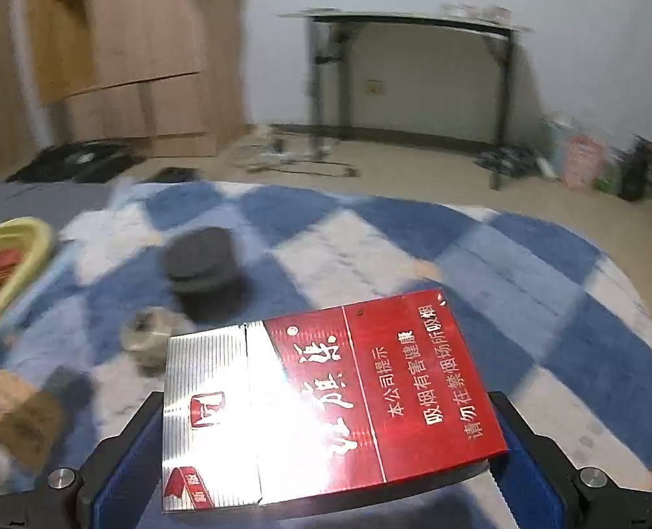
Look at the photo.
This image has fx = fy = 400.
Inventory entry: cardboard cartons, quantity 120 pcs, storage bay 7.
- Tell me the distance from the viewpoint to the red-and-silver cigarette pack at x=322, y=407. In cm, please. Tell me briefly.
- 9.6 cm from the camera.
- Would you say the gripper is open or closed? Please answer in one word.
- Open
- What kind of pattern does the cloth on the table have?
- Blue and white checks
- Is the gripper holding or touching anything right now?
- It appears to be holding a red and silver box with Chinese writing on it.
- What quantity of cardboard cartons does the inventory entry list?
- 120 pcs
